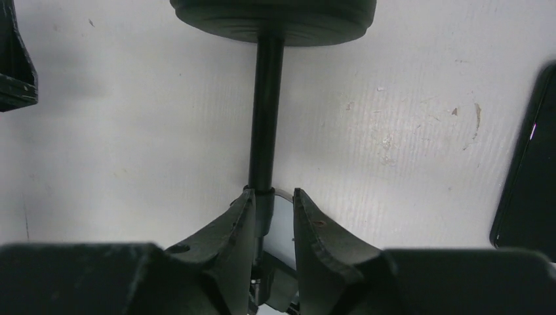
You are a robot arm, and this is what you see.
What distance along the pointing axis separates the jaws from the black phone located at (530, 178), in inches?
That'd be 1.5 inches.
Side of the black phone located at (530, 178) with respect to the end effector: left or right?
Going by the photo, right.
